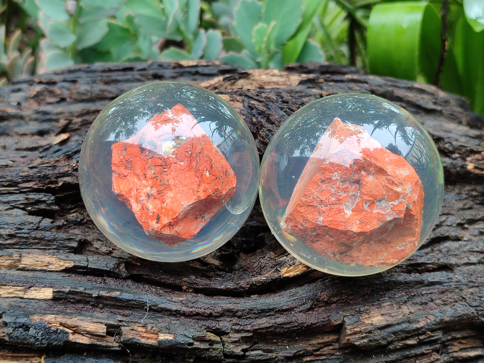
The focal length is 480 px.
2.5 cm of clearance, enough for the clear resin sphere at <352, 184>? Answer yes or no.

No.

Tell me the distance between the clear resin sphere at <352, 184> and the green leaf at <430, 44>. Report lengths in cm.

~15.1 cm.

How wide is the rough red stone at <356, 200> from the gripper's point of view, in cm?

~4.3 cm.

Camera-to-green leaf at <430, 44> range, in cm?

~26.7 cm.

